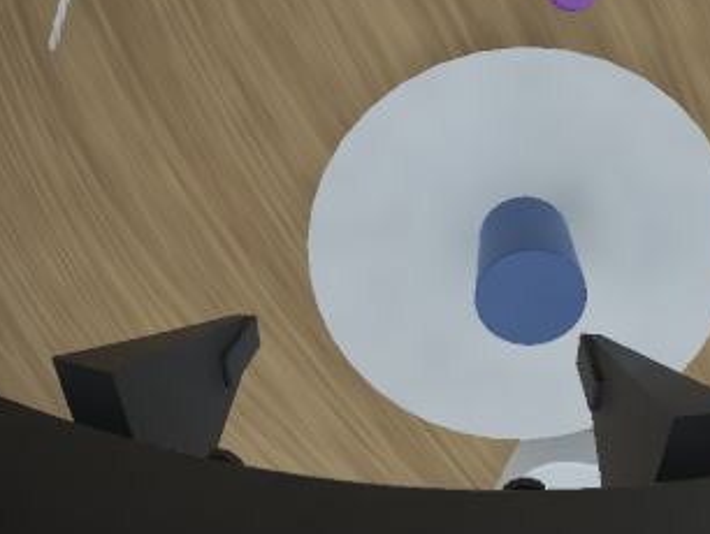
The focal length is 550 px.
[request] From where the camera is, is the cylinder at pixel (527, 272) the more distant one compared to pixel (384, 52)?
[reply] No.
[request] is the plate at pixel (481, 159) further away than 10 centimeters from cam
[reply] Yes.
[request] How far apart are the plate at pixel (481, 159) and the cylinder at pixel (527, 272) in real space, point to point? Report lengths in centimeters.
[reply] Just about 8 centimeters.
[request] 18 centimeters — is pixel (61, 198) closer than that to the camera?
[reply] No.
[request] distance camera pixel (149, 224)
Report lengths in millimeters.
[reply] Looks like 346 millimeters.
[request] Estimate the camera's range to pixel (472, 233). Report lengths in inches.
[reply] Somewhere near 11 inches.
